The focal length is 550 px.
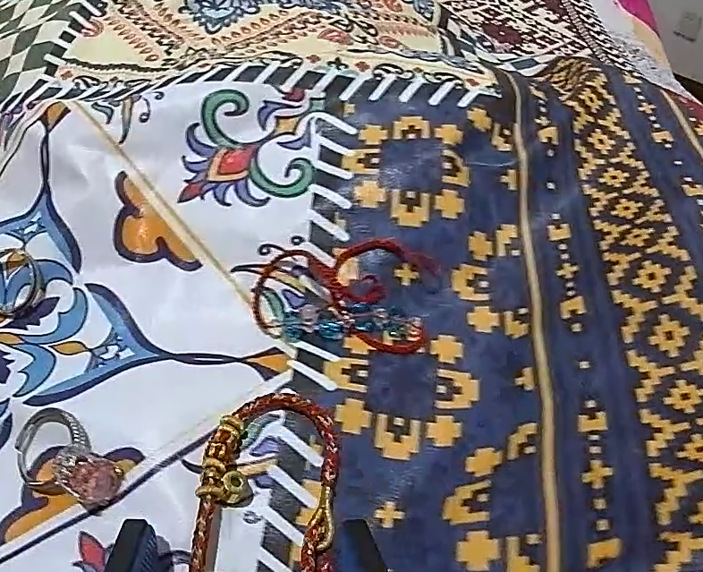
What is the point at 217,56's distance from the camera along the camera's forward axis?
198mm

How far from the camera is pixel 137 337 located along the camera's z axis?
5.91 inches

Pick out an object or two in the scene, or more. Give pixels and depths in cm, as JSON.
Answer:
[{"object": "patchwork quilt", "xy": [656, 345], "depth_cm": 12.2}]

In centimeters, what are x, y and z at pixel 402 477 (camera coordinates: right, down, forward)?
(1.3, 4.5, 12.7)

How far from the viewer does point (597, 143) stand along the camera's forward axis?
182 millimetres

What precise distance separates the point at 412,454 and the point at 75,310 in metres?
0.107

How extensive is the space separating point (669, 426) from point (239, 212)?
0.432 feet

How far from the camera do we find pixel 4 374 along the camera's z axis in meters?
0.133

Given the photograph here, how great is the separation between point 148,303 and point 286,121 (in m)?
0.077

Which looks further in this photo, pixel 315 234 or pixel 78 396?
pixel 315 234

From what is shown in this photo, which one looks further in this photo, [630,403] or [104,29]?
[104,29]

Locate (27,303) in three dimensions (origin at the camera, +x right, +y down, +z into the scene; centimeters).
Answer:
(-10.0, 0.2, 15.2)

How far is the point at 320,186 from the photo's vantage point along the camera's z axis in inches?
6.71

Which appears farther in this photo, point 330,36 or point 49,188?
point 330,36

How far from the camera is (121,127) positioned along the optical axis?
0.171 metres

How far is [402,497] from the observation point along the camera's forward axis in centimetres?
12.3

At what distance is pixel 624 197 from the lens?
0.538ft

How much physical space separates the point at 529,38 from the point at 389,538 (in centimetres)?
46.0
